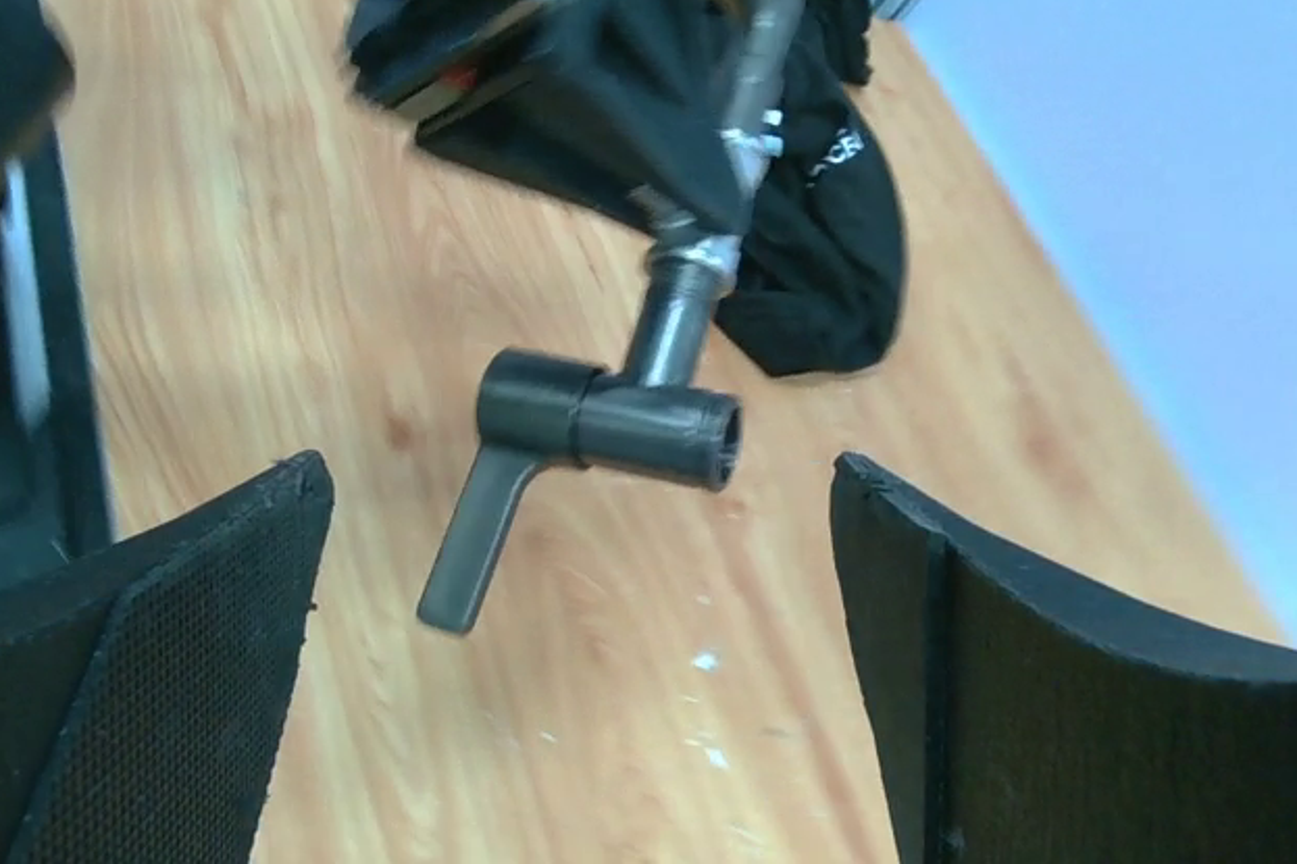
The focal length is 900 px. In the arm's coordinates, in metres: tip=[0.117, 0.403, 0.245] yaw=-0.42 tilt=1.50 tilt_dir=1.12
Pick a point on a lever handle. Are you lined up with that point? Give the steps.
Lever handle: pixel (500, 473)
Where the gripper would land if lowered straight down: (307, 757)
Offset right in the picture ≈ 0.012 m
Offset up in the picture ≈ 0.042 m
Picture right, in the arm's axes = (cos(yaw), sin(yaw)) = (cos(-0.42), sin(-0.42)) = (0.913, -0.408)
Picture up, in the arm's axes = (-sin(yaw), cos(yaw)) = (0.408, 0.913)
Move = offset right × picture right + offset up × picture up = 0.012 × (0.913, -0.408) + 0.042 × (0.408, 0.913) = (0.028, 0.033) m
Goal = tip + move = (0.117, 0.403) + (0.028, 0.033) = (0.145, 0.436) m
Length of the move = √(0.028² + 0.033²) = 0.043 m
Lined up (within 0.02 m)? 0.043 ≥ 0.02, so no
